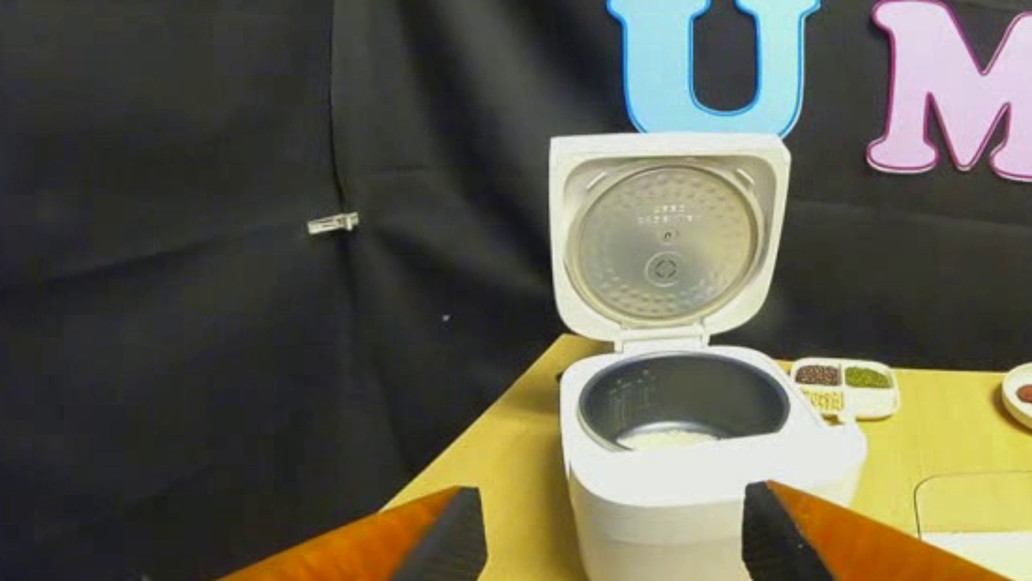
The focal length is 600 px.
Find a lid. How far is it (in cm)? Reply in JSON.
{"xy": [665, 197], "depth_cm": 57.3}
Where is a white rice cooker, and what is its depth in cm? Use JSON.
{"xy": [690, 422], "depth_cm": 63.0}
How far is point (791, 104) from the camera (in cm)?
86.1
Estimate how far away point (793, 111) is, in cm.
86.3
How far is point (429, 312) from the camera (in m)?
1.078
